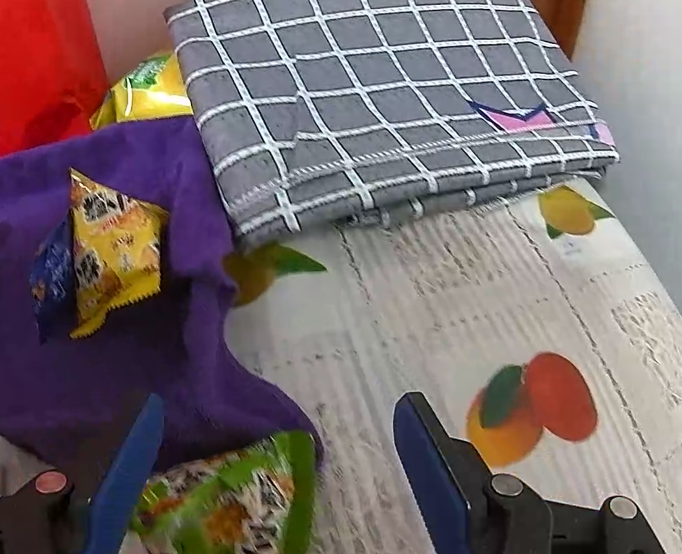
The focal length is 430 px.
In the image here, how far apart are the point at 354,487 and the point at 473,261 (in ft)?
0.48

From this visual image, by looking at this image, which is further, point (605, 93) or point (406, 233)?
point (605, 93)

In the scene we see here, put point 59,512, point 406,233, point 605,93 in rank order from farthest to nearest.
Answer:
point 605,93
point 406,233
point 59,512

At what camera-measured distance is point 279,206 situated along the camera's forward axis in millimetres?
222

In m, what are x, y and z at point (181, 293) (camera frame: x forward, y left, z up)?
(0.205, 0.080, -0.008)

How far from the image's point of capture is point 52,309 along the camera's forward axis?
7.09 inches

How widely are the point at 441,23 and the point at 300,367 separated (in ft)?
0.99

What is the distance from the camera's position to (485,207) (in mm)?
275

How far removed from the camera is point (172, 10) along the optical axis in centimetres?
27.5

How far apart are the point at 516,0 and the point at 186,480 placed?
18.06 inches

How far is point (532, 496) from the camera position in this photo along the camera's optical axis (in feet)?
0.23

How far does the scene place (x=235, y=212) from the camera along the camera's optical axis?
22.5 cm

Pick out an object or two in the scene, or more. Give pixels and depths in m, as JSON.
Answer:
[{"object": "green snack packet", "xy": [235, 511], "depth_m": 0.123}]

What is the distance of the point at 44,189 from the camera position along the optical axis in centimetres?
25.2

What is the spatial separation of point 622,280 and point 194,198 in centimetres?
27.6

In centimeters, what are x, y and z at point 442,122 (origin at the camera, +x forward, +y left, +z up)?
(27.8, -7.2, 10.6)

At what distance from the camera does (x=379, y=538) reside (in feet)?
0.50

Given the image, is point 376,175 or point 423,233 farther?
point 423,233
